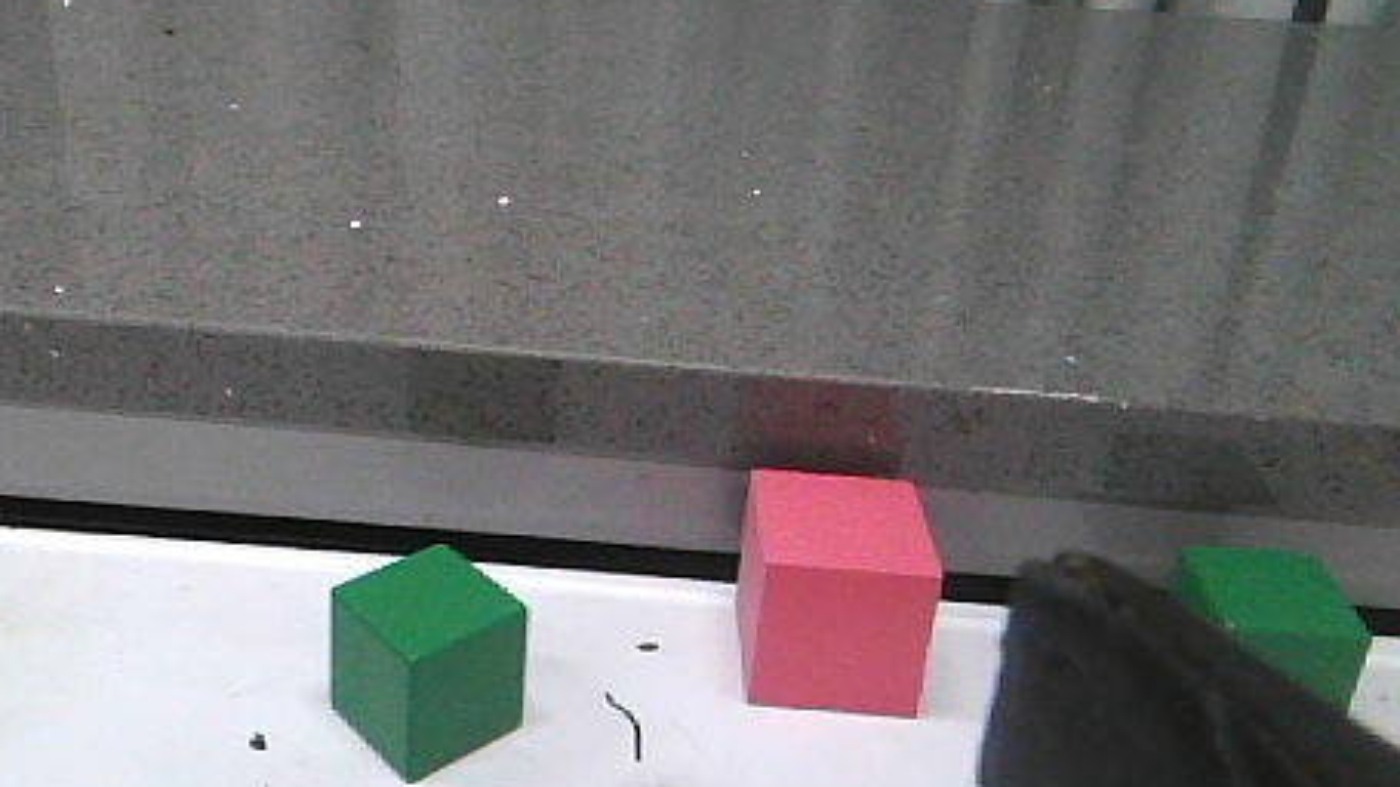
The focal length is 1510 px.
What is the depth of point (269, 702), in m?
0.52
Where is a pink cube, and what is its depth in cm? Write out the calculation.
Position in the image: (841, 564)
Opposite edges: (829, 709), (848, 477)
Size in pixels = √((848 − 829)² + (709 − 477)²) = 233 px
True size ≈ 8.2 cm
Depth = focal length × true size / size in pixels = 1510 × 8.2 / 233 = 53.1 cm
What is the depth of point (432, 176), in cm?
72.3
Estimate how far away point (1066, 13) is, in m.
1.10
